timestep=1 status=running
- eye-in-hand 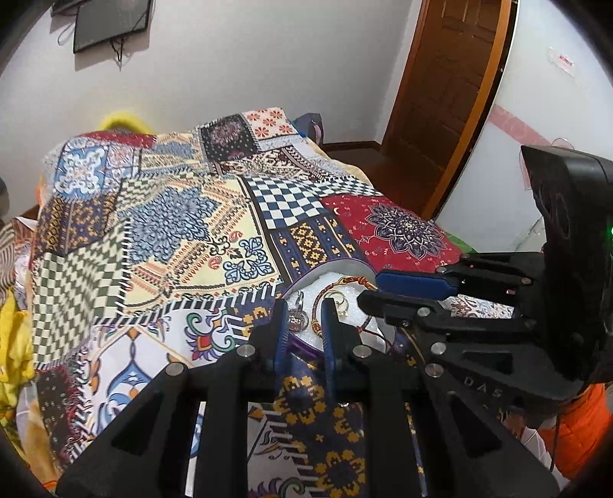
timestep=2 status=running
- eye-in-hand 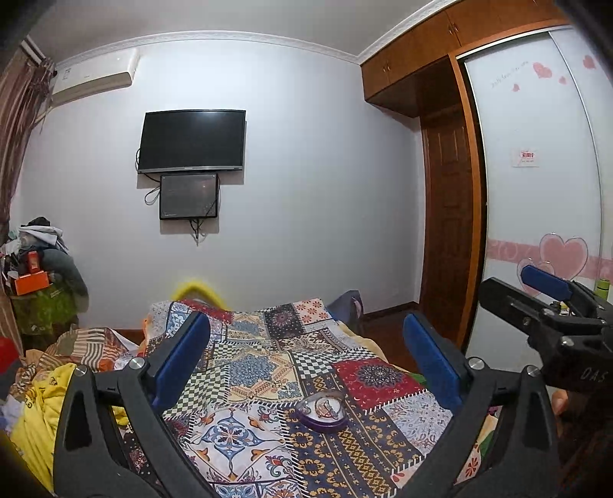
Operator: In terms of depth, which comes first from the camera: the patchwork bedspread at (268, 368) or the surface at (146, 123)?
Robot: the patchwork bedspread at (268, 368)
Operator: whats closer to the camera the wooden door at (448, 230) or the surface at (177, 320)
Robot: the surface at (177, 320)
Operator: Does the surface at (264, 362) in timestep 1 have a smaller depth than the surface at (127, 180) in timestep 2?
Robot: yes
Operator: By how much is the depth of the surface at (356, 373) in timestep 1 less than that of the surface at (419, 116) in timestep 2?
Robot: 1875 mm
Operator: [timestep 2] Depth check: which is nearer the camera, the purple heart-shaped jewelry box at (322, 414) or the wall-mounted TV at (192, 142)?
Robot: the purple heart-shaped jewelry box
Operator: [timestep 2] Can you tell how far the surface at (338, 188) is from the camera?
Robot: about 1785 mm
